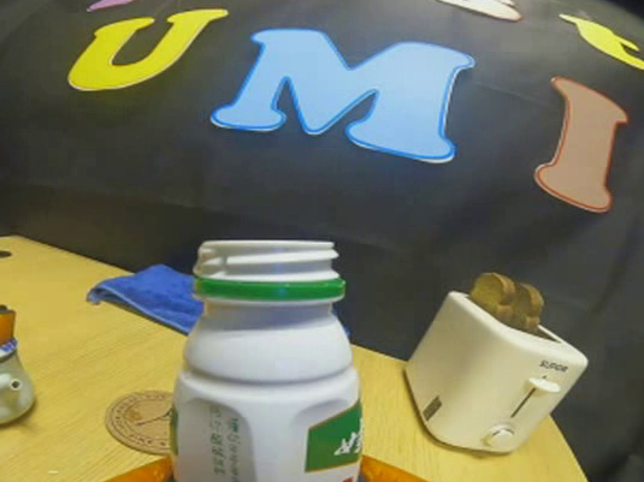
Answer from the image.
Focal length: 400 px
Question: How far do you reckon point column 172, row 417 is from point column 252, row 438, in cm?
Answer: 2.9 cm

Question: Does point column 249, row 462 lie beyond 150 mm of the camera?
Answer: No

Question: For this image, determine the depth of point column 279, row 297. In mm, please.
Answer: 90 mm

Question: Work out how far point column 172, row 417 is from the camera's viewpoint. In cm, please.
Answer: 9.4 cm

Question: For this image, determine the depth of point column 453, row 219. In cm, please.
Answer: 54.4 cm

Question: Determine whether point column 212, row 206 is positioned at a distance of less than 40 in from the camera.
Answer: Yes

